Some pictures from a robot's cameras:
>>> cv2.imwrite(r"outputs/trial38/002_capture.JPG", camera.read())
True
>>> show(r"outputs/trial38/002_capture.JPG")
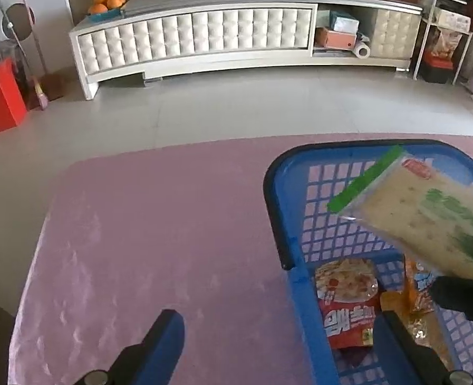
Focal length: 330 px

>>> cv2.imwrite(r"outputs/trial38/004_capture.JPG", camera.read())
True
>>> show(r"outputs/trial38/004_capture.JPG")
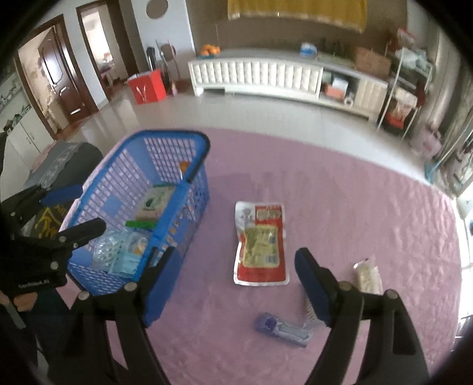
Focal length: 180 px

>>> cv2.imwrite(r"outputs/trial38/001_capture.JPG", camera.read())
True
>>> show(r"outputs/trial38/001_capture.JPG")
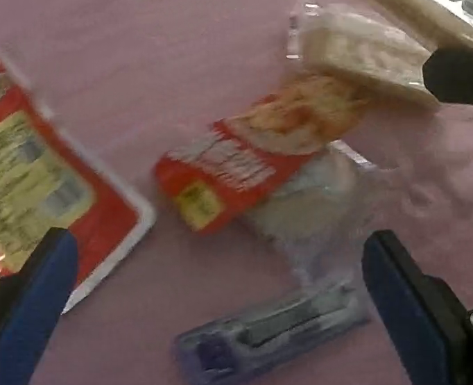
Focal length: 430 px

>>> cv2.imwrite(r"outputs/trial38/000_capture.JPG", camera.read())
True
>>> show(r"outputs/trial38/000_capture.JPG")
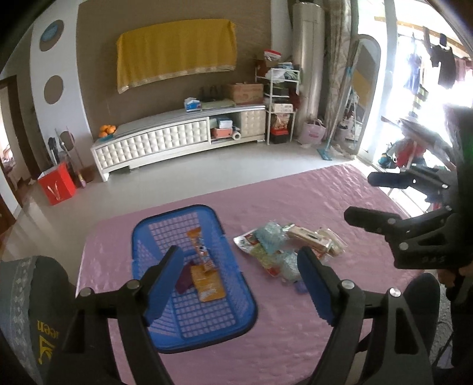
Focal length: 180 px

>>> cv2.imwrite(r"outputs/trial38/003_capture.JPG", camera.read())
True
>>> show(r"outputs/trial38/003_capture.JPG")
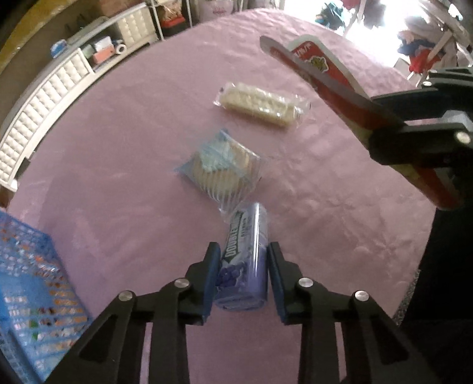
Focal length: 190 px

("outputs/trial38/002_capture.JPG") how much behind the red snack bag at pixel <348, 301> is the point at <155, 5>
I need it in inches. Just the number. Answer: 38.4
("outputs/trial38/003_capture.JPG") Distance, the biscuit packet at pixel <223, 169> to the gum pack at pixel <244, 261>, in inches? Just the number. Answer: 3.2
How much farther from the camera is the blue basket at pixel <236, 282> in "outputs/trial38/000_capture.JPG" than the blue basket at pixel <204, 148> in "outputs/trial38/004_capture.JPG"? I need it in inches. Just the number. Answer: 1.5
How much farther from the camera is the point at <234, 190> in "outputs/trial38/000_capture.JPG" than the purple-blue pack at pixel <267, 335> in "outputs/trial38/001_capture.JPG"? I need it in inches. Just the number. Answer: 17.3
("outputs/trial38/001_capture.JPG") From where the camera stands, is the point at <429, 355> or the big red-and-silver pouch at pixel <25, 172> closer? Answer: point at <429, 355>
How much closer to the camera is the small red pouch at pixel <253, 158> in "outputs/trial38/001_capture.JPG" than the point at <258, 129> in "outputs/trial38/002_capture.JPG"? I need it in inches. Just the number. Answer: 40.8
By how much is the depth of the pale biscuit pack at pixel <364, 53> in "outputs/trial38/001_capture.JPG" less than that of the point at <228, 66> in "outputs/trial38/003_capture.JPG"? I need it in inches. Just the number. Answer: 1.4
